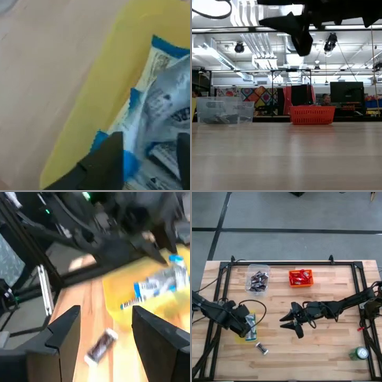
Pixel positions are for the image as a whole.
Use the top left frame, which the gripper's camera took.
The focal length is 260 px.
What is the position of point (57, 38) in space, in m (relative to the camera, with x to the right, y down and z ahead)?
(-0.029, -0.046, 0.213)

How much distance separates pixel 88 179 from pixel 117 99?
132 millimetres

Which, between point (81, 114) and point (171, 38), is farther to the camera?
point (81, 114)

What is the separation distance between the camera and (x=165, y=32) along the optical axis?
0.185 m

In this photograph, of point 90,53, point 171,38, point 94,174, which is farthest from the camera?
point 90,53

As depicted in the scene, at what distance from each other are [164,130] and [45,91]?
11.1 centimetres

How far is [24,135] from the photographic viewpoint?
0.221m

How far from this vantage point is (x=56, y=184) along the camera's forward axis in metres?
0.065

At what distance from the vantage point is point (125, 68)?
19.4cm

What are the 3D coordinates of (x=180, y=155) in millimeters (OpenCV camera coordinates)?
(32, 23, 92)

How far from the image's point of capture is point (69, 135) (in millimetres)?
208

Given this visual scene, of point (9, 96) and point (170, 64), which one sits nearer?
point (170, 64)

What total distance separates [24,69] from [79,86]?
2.04 inches

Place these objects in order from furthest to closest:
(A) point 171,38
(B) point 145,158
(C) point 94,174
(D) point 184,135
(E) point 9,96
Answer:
(E) point 9,96 → (A) point 171,38 → (B) point 145,158 → (D) point 184,135 → (C) point 94,174

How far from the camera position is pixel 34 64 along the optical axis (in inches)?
8.64

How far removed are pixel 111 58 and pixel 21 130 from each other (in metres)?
0.097

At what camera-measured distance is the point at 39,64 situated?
218 mm

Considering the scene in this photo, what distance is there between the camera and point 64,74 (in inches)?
8.29

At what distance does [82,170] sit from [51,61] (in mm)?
154

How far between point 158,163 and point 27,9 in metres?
0.164

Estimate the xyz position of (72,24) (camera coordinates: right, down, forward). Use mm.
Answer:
(-17, -56, 209)

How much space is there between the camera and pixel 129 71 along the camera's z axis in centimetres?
19.4

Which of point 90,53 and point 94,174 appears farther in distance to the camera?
point 90,53
